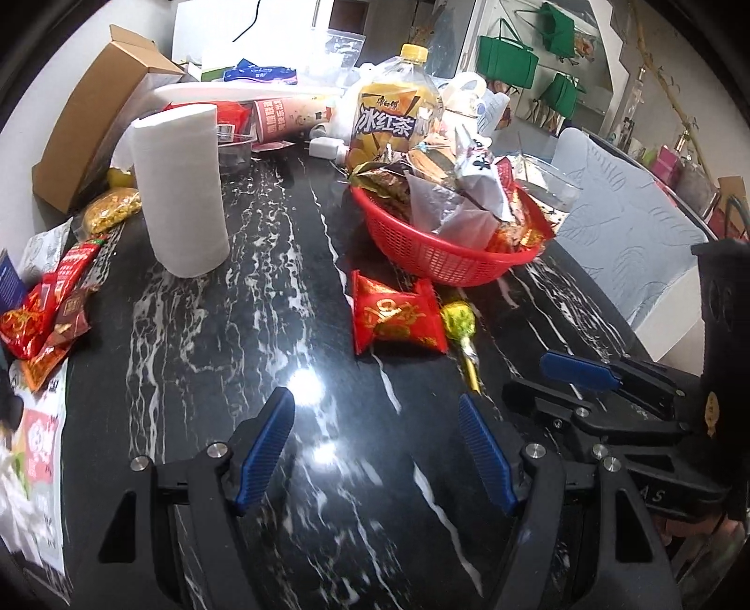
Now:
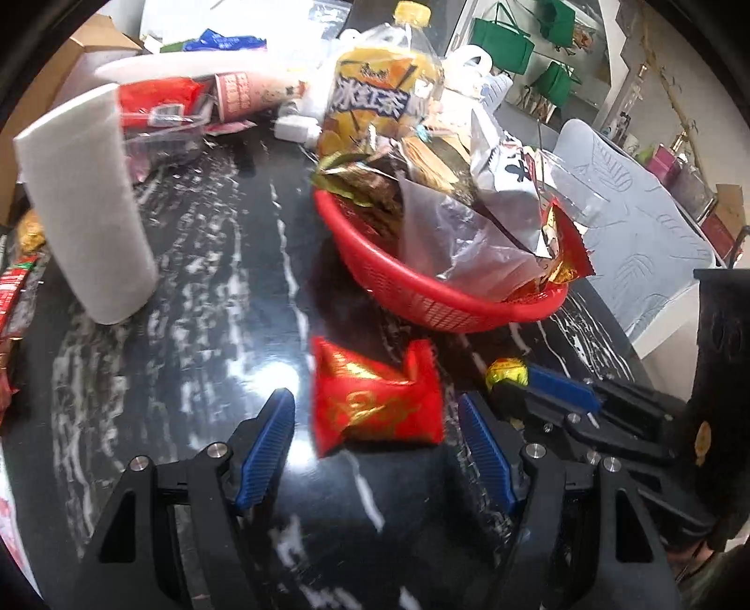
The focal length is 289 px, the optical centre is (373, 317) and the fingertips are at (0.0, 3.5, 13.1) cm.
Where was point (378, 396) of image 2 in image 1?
[398, 303]
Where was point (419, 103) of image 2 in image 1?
[423, 125]
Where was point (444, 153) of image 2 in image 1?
[438, 160]
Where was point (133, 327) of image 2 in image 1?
[210, 279]
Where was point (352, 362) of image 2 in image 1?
[379, 285]
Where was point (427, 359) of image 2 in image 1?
[429, 291]
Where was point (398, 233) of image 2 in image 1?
[409, 216]
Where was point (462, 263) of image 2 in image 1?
[447, 222]
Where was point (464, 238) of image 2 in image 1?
[448, 209]
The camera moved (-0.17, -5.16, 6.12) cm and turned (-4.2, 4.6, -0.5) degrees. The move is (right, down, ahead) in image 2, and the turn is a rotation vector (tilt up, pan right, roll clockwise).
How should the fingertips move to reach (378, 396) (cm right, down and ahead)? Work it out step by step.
Same point in image 1: (398, 303)
Lens distortion: small
Without the rotation = (398, 303) rotated by (4.2, -4.6, 0.5) degrees = (375, 282)
Parallax in y = 282 - 396 = -114 px
Pixels from centre = 282 - 317 = -35 px
Depth = (focal length * move down - pixels from centre * move ahead) / parallax = (289 * (-5.16) - (-35) * 6.12) / (-114) = (-1491.24 - (-214.2)) / (-114) = -1277.04 / (-114) = 11.2 cm
Right of the camera = (x - centre x) * depth / focal length = (378 - 373) * 11.2 / 289 = 0.2 cm
Down from the camera = (y - centre y) * depth / focal length = (396 - 317) * 11.2 / 289 = 3.1 cm
Offset = (right, down, depth) - fingertips = (0.2, 3.1, 11.2) - (0.0, 3.5, 13.1) = (0.2, -0.4, -1.9) cm
If I closed now, would that point be between the fingertips? yes
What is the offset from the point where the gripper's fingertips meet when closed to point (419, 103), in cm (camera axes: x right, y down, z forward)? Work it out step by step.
Same point in image 1: (423, 125)
Lens distortion: too large to triangulate
Estimated depth ~ 18.7 cm
Right of the camera ~ 3.8 cm
Down from the camera ~ -17.6 cm
Offset = (right, down, depth) - fingertips = (3.8, -17.6, 18.7) - (0.0, 3.5, 13.1) = (3.8, -21.1, 5.6) cm
If I closed now, would that point be between the fingertips? no
